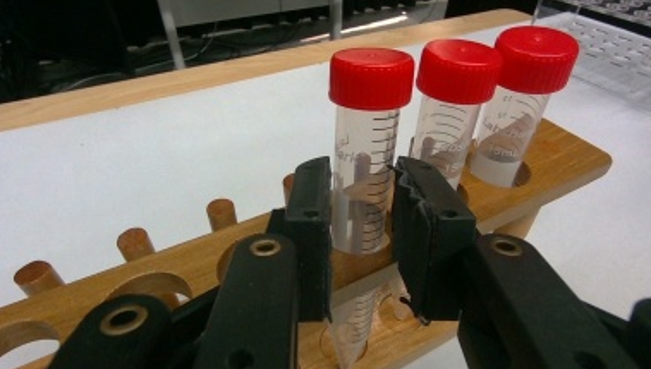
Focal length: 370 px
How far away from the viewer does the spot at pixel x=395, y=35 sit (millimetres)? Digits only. 510
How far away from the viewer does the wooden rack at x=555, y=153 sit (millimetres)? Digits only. 140
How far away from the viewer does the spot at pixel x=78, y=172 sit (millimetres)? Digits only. 261
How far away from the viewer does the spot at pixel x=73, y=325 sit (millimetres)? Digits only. 89
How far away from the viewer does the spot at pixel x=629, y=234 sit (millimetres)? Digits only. 222
